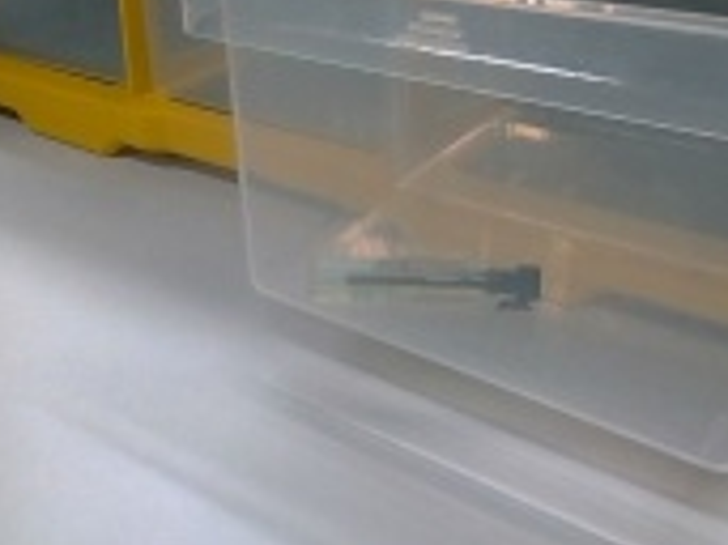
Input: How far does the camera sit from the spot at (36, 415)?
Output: 21.7 cm
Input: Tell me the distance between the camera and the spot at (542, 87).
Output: 14.7 cm
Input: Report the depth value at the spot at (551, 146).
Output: 16.0 cm
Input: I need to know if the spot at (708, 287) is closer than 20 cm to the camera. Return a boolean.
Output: true
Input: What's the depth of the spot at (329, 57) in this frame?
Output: 16.7 cm
